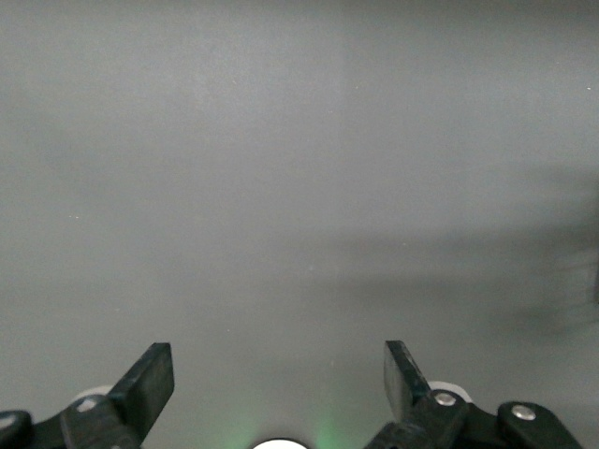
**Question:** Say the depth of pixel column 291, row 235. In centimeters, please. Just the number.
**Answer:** 59.0

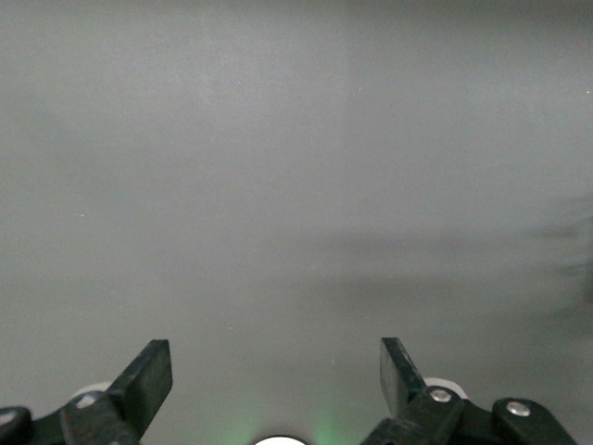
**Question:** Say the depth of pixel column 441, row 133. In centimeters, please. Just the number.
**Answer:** 55.4

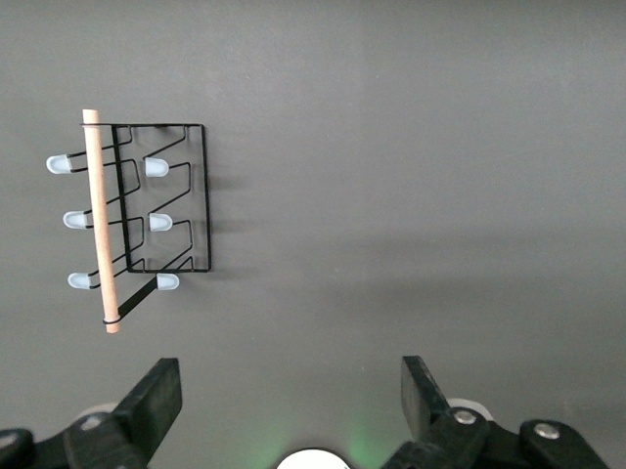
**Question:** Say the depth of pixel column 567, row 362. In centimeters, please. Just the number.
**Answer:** 63.5

